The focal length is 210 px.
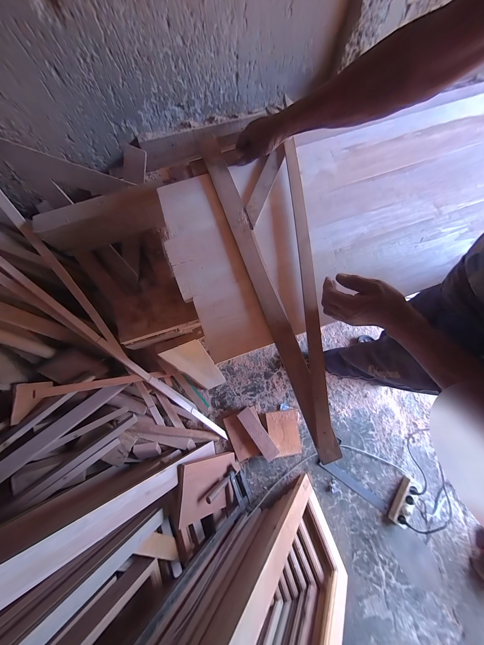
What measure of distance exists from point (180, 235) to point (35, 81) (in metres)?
0.58

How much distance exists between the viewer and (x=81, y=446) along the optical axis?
83.8cm

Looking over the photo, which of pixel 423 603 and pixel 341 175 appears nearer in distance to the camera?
pixel 341 175

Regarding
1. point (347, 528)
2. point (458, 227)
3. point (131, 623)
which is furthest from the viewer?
point (347, 528)

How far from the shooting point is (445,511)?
35.60 inches

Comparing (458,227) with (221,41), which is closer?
(458,227)

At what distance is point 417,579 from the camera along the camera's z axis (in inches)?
33.40

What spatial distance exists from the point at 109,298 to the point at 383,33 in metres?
1.28

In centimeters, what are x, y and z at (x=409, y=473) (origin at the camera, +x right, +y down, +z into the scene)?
(79.4, 71.2, 96.9)

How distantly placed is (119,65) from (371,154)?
2.345ft

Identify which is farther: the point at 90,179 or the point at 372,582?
the point at 372,582

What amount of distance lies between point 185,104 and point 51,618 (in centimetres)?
146.5

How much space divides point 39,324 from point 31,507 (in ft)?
2.19

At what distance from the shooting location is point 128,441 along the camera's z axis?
918 mm

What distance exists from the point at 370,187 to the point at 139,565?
1.37 meters

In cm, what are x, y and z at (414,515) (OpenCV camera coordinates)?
(73.5, 82.2, 87.5)

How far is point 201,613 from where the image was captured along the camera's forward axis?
0.60m

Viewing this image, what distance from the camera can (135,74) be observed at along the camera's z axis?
0.57m

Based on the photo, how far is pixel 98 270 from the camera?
0.82 meters

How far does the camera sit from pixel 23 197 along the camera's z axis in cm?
75.3

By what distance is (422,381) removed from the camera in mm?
475

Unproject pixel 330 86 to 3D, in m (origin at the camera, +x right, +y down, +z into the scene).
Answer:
(0.149, -0.401, 0.348)

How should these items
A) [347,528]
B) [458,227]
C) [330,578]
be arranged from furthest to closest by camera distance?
[347,528] > [330,578] > [458,227]
